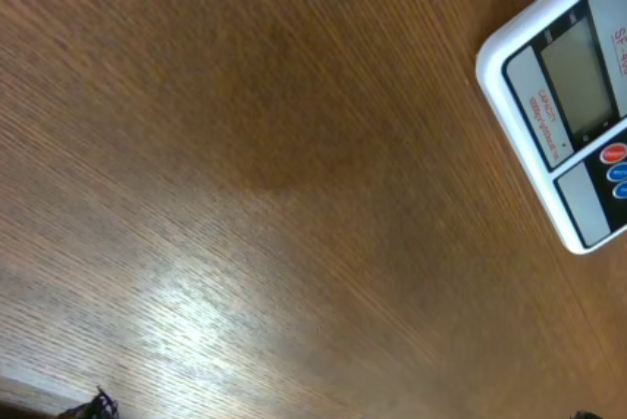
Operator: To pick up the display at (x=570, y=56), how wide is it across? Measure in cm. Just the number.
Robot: 2.1
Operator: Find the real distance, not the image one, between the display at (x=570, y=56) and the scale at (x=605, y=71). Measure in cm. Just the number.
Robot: 2.1
